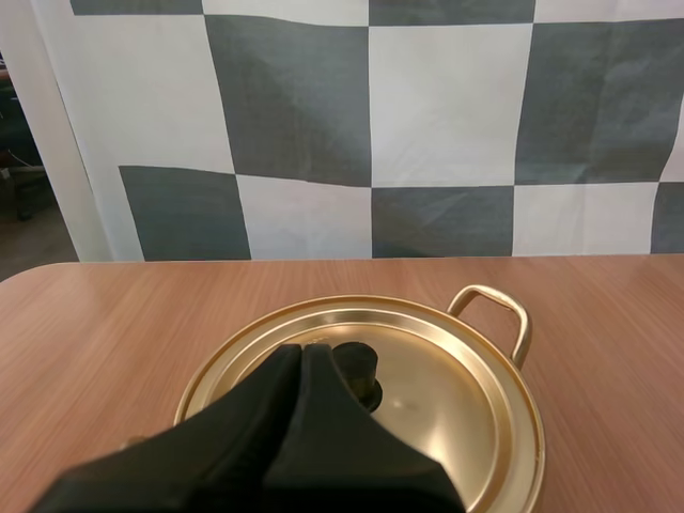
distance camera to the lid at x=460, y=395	21.0 cm
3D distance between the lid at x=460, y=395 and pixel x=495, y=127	31.4 cm
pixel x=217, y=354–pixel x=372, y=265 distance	25.2 cm
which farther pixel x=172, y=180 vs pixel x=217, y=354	pixel x=172, y=180
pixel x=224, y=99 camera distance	43.0 cm
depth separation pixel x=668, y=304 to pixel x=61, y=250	167.6 cm
